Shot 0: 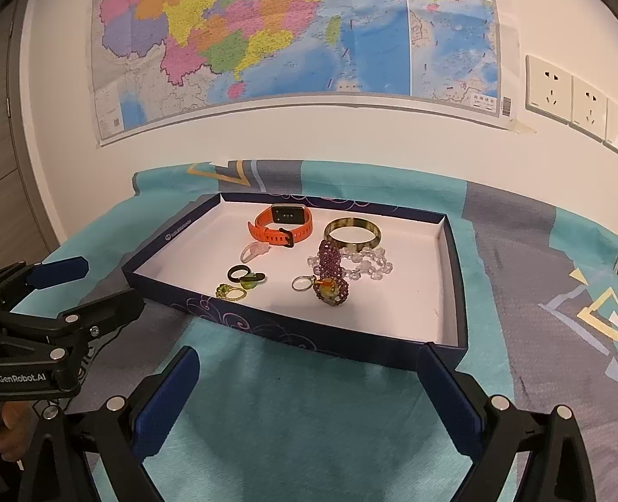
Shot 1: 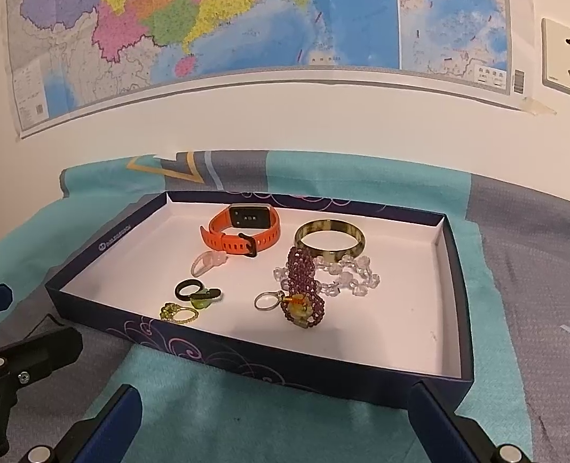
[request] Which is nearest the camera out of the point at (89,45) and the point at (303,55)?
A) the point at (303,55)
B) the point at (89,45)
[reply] A
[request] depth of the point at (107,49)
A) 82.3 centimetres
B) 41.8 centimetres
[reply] B
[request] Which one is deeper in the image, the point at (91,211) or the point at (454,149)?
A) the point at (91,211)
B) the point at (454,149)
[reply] A
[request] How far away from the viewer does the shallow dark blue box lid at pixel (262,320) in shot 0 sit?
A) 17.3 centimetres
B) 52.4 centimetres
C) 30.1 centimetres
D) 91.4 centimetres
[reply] A
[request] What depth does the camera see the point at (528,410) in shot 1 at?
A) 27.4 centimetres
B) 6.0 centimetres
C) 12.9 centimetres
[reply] C
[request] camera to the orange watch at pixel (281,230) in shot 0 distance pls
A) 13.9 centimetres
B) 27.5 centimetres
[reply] B
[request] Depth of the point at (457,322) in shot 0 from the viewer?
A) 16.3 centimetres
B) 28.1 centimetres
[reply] A
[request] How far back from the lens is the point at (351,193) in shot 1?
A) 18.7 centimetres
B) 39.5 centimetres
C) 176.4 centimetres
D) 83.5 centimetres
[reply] B
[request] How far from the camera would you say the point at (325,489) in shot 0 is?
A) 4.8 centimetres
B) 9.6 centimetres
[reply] B
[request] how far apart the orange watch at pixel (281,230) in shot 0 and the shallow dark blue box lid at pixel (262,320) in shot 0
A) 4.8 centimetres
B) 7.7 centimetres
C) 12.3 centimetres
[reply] C
